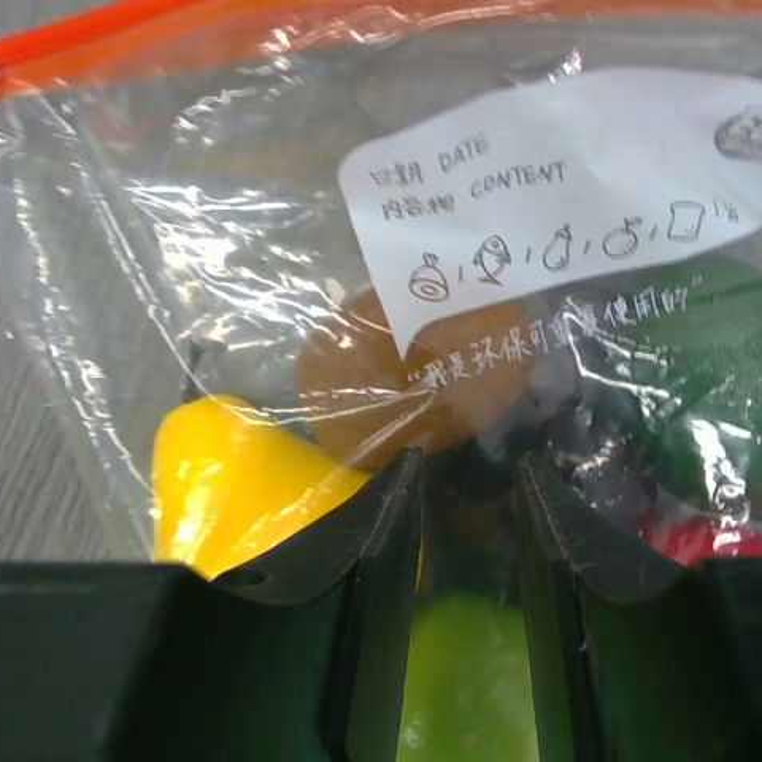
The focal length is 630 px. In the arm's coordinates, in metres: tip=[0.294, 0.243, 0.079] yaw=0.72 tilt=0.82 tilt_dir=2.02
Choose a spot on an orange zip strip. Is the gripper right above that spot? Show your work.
Orange zip strip: pixel (123, 40)
Spot straight below the gripper: (452, 452)
Error right in the image ≈ -0.078 m
Error up in the image ≈ 0.103 m
Image right, in the arm's axes = (cos(yaw), sin(yaw)) = (cos(0.72), sin(0.72)) = (0.752, 0.659)
Image up, in the arm's axes = (-sin(yaw), cos(yaw)) = (-0.659, 0.752)
Move = error right · image right + error up · image up = -0.078 · (0.752, 0.659) + 0.103 · (-0.659, 0.752) = (-0.127, 0.026) m
Goal = tip + move = (0.294, 0.243) + (-0.127, 0.026) = (0.167, 0.269) m
Distance to move = √((-0.127)² + 0.026²) = 0.130 m
Lined up (within 0.02 m)? 0.130 ≥ 0.02, so no
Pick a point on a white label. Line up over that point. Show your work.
White label: pixel (532, 189)
Spot straight below the gripper: (452, 452)
Error right in the image ≈ 0.022 m
Error up in the image ≈ 0.067 m
Image right, in the arm's axes = (cos(yaw), sin(yaw)) = (cos(0.72), sin(0.72)) = (0.752, 0.659)
Image up, in the arm's axes = (-sin(yaw), cos(yaw)) = (-0.659, 0.752)
Move = error right · image right + error up · image up = 0.022 · (0.752, 0.659) + 0.067 · (-0.659, 0.752) = (-0.028, 0.065) m
Goal = tip + move = (0.294, 0.243) + (-0.028, 0.065) = (0.266, 0.308) m
Distance to move = √((-0.028)² + 0.065²) = 0.071 m
Lined up before the move (within 0.02 m)? 0.071 ≥ 0.02, so no
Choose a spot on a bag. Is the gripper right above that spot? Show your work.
Bag: pixel (273, 157)
Spot straight below the gripper: (452, 452)
Error right in the image ≈ -0.044 m
Error up in the image ≈ 0.085 m
Image right, in the arm's axes = (cos(yaw), sin(yaw)) = (cos(0.72), sin(0.72)) = (0.752, 0.659)
Image up, in the arm's axes = (-sin(yaw), cos(yaw)) = (-0.659, 0.752)
Move = error right · image right + error up · image up = -0.044 · (0.752, 0.659) + 0.085 · (-0.659, 0.752) = (-0.089, 0.035) m
Goal = tip + move = (0.294, 0.243) + (-0.089, 0.035) = (0.205, 0.278) m
Distance to move = √((-0.089)² + 0.035²) = 0.096 m
Lined up (within 0.02 m)? 0.096 ≥ 0.02, so no
